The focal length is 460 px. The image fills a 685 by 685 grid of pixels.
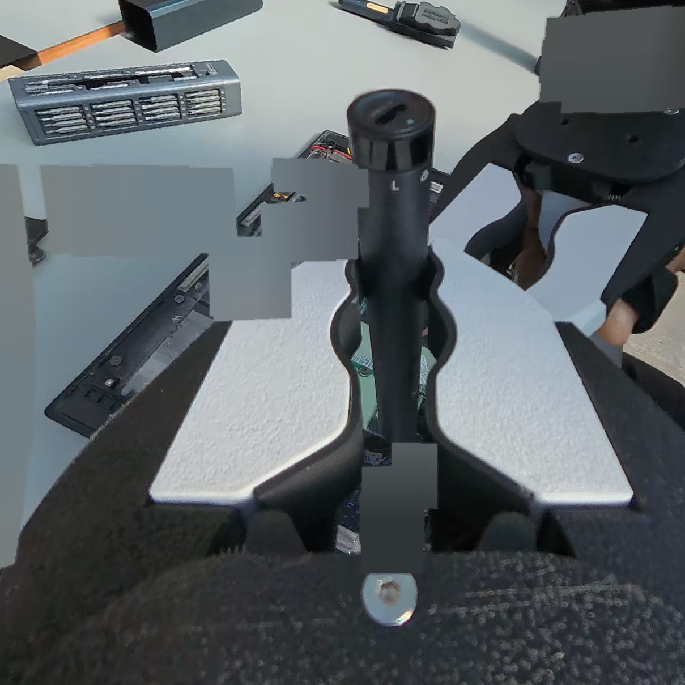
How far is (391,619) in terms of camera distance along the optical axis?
5.5 cm

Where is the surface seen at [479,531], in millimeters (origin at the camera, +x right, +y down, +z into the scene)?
(22, 29, 76)

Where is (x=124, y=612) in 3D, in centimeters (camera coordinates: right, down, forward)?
(-2.2, 2.7, 5.5)

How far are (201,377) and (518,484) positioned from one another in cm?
5.5

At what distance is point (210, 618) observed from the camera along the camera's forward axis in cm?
5.3

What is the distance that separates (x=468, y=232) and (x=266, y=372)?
127 mm

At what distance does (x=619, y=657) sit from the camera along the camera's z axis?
46 millimetres

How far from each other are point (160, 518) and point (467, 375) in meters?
0.051

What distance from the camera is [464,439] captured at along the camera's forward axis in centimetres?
7.1

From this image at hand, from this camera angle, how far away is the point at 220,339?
0.093 meters

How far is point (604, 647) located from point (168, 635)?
43 millimetres

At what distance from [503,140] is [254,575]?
20.2 centimetres

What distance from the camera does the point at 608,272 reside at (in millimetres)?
149

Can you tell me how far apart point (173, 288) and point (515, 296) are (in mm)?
266

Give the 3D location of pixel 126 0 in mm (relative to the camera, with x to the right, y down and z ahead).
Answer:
(-216, -345, 440)

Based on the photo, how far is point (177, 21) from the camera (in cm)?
46.7

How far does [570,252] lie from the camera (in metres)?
0.158

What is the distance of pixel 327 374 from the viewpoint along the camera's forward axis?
84mm
